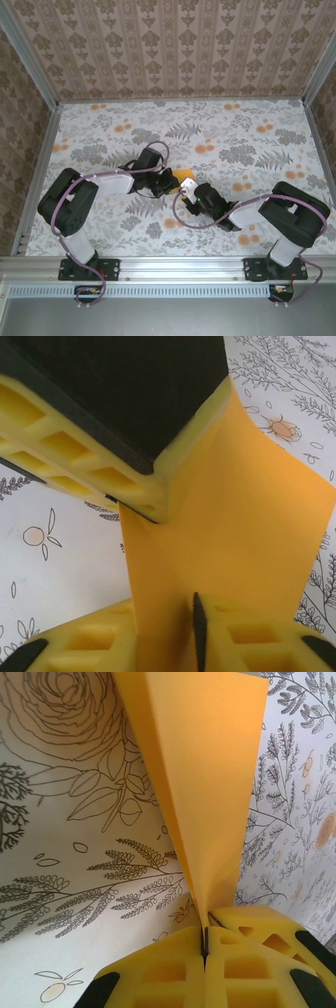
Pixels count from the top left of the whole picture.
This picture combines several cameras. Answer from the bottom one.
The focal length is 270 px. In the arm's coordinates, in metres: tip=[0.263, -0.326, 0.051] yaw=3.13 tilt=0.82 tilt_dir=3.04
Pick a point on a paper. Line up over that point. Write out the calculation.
Paper: pixel (203, 777)
Where the gripper would land: (141, 894)
Offset right in the image ≈ 0.030 m
Offset up in the image ≈ 0.044 m
Image right, in the arm's axes = (cos(yaw), sin(yaw)) = (cos(3.13), sin(3.13)) = (-1.000, 0.012)
Image up, in the arm's axes = (-sin(yaw), cos(yaw)) = (-0.012, -1.000)
Move = offset right × image right + offset up × image up = 0.030 × (-1.000, 0.012) + 0.044 × (-0.012, -1.000) = (-0.031, -0.044) m
Goal = tip + move = (0.263, -0.326) + (-0.031, -0.044) = (0.232, -0.370) m
Distance to move = √((-0.031)² + (-0.044)²) = 0.054 m
Lined up before moving (within 0.02 m)? 0.054 ≥ 0.02, so no
